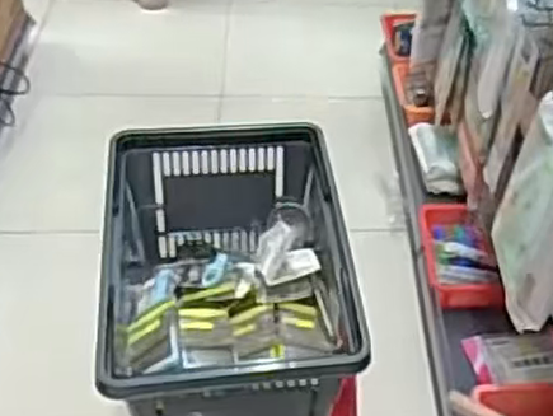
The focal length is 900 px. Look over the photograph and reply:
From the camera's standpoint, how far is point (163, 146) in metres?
1.425

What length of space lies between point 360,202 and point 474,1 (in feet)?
2.490

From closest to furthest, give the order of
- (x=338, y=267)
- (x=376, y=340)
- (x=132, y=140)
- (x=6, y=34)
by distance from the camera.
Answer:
(x=338, y=267) → (x=132, y=140) → (x=376, y=340) → (x=6, y=34)

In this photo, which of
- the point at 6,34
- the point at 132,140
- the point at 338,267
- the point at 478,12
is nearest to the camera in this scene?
the point at 338,267

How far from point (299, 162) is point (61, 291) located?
1.089 m

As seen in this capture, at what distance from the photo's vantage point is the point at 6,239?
2.235 meters

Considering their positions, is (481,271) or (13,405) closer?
(481,271)

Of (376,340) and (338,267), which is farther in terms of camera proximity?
(376,340)

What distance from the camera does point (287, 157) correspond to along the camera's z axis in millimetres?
1454

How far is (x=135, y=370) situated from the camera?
1.139 meters

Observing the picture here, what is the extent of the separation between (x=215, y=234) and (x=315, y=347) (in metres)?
0.388

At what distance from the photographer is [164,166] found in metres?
1.444

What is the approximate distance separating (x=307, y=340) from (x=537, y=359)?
31.06 inches

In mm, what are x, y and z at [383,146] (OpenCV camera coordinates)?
(308, -176, 2566)

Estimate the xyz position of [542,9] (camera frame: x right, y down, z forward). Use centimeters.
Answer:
(45.4, -34.0, 149.2)

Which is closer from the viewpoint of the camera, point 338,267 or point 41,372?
point 338,267

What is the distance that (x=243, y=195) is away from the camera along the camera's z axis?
1492 millimetres

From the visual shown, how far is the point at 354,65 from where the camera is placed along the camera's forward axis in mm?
2905

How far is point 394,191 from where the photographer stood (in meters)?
2.388

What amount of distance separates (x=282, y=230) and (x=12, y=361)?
1.208 m

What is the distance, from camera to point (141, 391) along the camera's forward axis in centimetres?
112.4

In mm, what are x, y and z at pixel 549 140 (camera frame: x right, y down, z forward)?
(400, -98, 1282)

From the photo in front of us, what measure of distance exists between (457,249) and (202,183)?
71.5 cm
